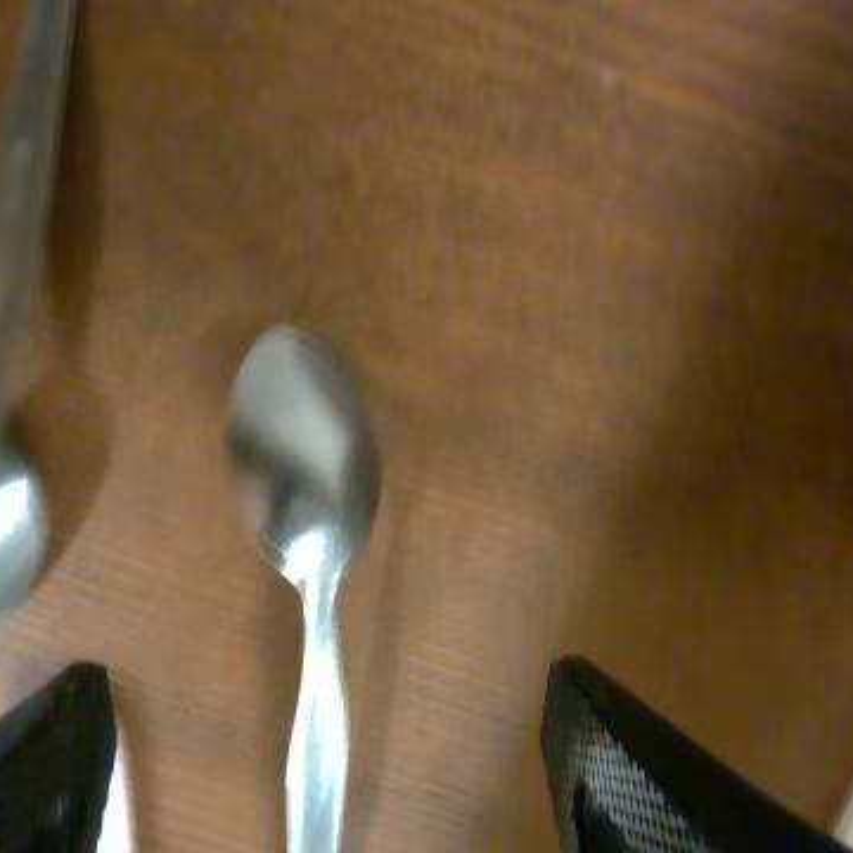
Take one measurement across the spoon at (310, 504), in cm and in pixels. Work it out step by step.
Actual size ≈ 8.4 cm
Endpoints: (285, 328), (348, 760)
Apparent size = √((348 − 285)² + (760 − 328)²) = 437 px
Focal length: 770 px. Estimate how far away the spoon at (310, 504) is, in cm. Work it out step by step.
Depth = focal length × actual size ÷ apparent size = 770 × 8.4 ÷ 437 = 14.8 cm
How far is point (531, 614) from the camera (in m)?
0.144
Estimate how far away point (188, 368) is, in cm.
14.4
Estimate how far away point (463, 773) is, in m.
0.148
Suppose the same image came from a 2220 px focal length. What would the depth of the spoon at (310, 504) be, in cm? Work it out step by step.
Depth = focal length × actual size ÷ apparent size = 2220 × 8.4 ÷ 437 = 42.7 cm
